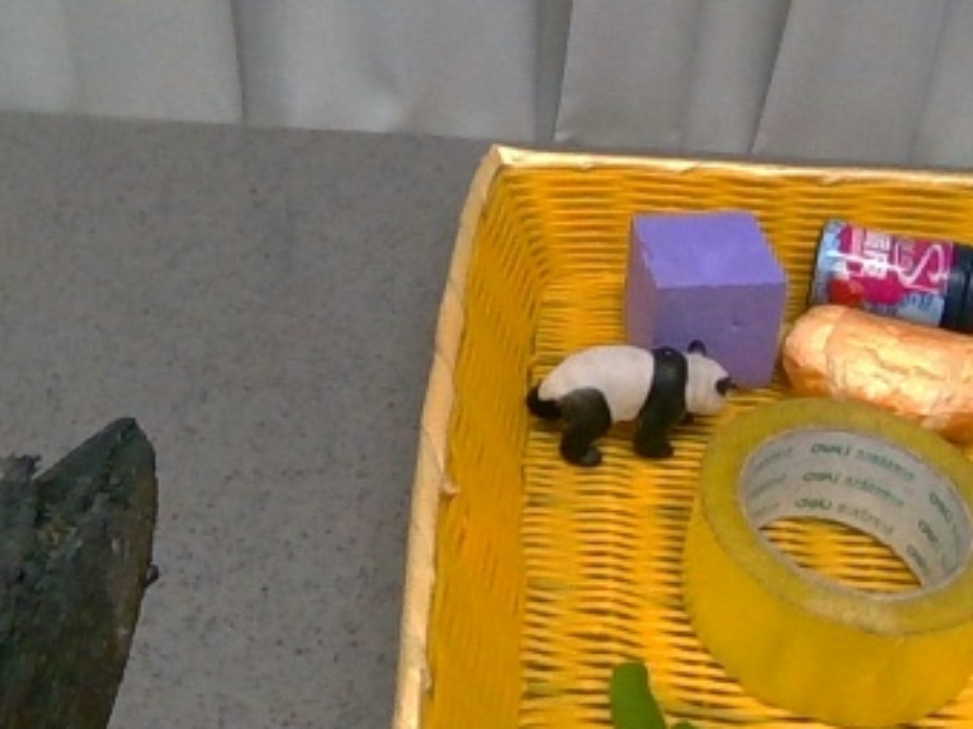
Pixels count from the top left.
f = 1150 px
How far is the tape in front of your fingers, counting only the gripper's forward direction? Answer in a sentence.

The axial distance from the jaws to the tape is 6.9 in.

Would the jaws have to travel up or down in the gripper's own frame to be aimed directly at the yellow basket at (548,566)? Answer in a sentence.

In gripper coordinates, pointing straight at the yellow basket at (548,566) requires the gripper to move down.

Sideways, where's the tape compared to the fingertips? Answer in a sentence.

The sideways correction needed to align the end effector with the tape is 3.5 in to the right.

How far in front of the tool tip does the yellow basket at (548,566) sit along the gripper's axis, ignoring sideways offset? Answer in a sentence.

Projected onto the approach axis, the distance from the fingertips to the yellow basket at (548,566) comes to 9.5 in.

